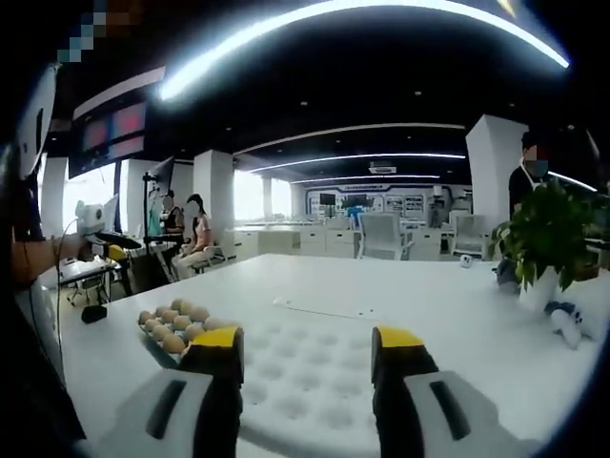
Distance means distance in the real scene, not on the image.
The distance from the point at [293, 282] to the point at [249, 302] is 8.1 in.
From the point at [417, 322] to the point at [411, 356] it is 15.0 in.
The z-distance from the camera to the point at [417, 322] is 14.4 in.
